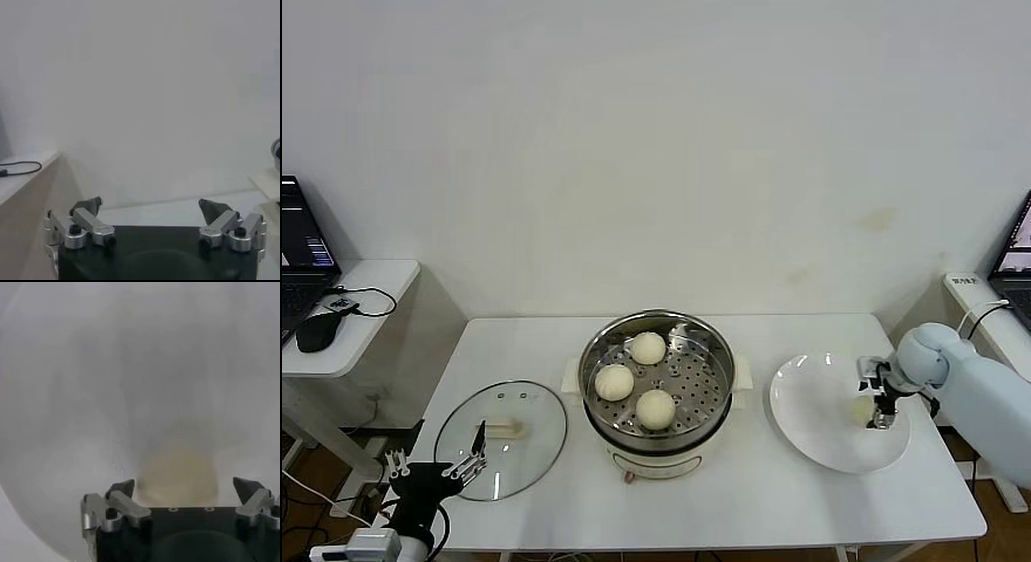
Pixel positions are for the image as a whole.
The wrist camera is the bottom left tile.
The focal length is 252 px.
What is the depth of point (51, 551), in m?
0.226
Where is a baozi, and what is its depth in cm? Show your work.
Pixel: (176, 468)
Opposite edges: (140, 473), (215, 475)
Span in pixels = sqrt((215 - 140)^2 + (475 - 473)^2) = 75 px
Real span ≈ 7.6 cm
Depth = focal length * real span / span in pixels = 252 * 7.6 / 75 = 25.5 cm
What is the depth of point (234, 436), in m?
0.257
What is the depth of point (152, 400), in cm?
23.3
